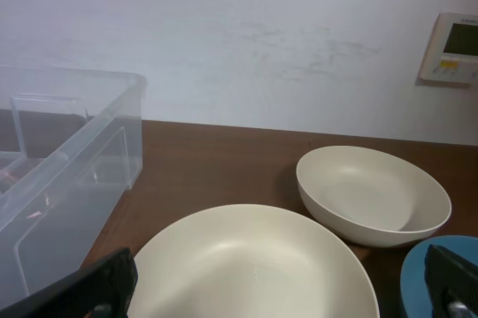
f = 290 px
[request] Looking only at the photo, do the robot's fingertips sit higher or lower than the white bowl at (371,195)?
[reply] The robot's fingertips are lower in the photo.
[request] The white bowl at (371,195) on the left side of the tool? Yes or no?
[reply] No
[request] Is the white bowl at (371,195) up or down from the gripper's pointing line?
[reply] You'd move down.
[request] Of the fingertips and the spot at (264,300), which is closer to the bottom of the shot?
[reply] The spot at (264,300) is nearer the bottom of the shot than the fingertips.
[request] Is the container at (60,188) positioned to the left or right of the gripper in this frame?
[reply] Pretty sure it's left.
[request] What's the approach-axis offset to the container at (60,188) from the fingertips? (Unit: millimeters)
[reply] 132 mm from the fingertips.
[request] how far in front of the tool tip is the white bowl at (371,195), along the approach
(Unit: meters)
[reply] About 0.307 m, forward only.
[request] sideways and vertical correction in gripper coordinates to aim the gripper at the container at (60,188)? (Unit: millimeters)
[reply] Move the gripper 179 mm left and 51 mm down.
